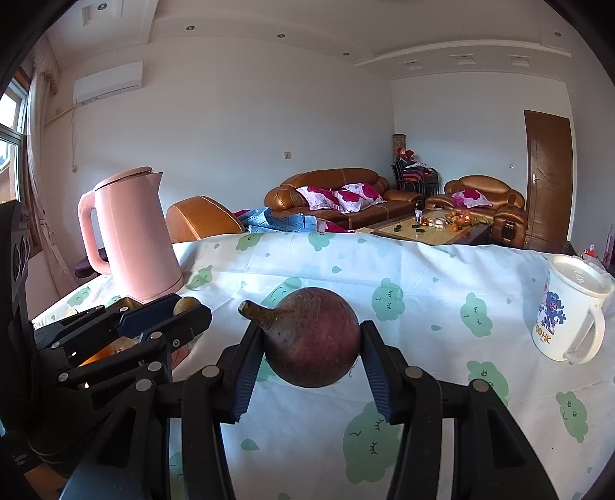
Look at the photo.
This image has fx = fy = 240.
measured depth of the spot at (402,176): 3.644 metres
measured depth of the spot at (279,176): 2.790 metres
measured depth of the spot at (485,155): 2.764 metres
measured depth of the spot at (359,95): 3.203 metres
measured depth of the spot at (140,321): 0.128 metres
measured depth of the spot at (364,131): 3.450 metres
